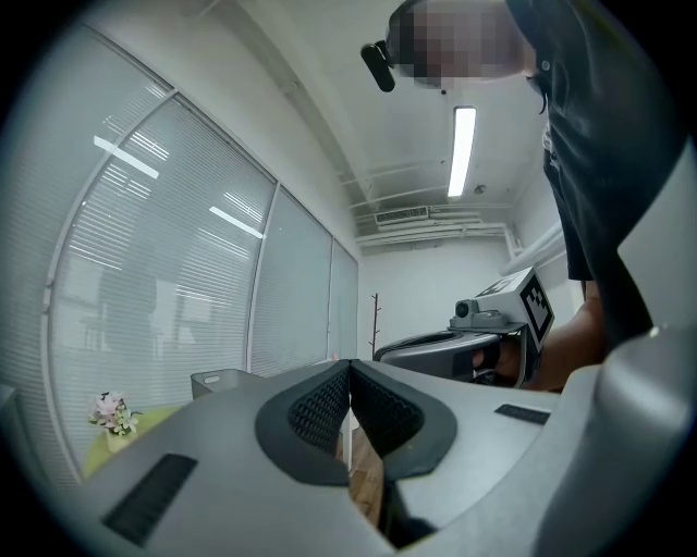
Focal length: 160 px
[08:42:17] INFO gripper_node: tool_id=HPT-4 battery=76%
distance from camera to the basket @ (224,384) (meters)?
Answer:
0.60 meters
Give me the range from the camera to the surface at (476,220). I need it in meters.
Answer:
2.33 meters
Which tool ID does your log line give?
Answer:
The log line gives the tool ID as HPT-4.
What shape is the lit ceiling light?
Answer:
A long, thin rectangle
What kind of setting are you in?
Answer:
An indoor room, like an office
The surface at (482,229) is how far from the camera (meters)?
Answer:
2.33 meters
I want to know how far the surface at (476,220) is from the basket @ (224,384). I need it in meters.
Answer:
3.62 meters
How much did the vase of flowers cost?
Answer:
I can't tell its price from the photo
